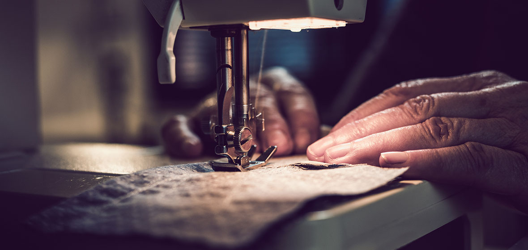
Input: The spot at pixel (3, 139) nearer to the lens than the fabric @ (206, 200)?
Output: no
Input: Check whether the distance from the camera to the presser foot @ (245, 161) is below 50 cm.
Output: yes
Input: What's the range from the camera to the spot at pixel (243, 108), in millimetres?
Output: Roughly 318 mm from the viewpoint.
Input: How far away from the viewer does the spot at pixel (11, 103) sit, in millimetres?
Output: It's about 461 mm away.
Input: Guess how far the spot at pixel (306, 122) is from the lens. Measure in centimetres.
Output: Roughly 40.9 cm from the viewpoint.
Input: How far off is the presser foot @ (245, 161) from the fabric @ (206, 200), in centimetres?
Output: About 6.5 cm apart.
